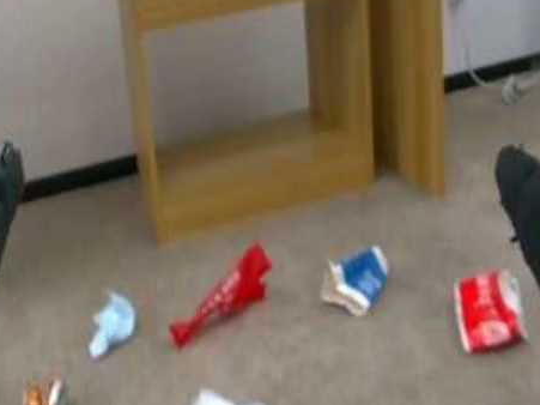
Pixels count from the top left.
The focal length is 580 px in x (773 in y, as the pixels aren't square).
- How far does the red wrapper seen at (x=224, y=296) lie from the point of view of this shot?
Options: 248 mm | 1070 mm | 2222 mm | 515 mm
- 1070 mm
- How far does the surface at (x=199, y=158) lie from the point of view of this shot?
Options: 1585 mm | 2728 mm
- 1585 mm
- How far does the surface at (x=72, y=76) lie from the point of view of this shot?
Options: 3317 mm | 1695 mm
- 1695 mm
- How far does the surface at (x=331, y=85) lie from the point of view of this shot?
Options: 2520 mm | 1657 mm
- 1657 mm
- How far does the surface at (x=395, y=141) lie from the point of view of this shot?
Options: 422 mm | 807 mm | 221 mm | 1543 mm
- 1543 mm
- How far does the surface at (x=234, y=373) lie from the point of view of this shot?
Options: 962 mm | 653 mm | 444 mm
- 962 mm
